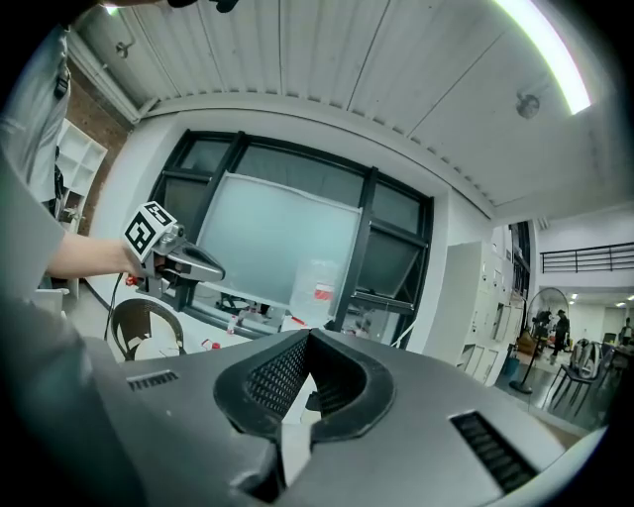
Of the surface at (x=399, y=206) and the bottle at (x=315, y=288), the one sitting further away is the surface at (x=399, y=206).
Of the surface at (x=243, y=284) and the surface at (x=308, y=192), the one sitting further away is the surface at (x=308, y=192).
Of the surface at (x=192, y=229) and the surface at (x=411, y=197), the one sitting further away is the surface at (x=411, y=197).
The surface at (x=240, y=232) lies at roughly 1.42 m from the camera.
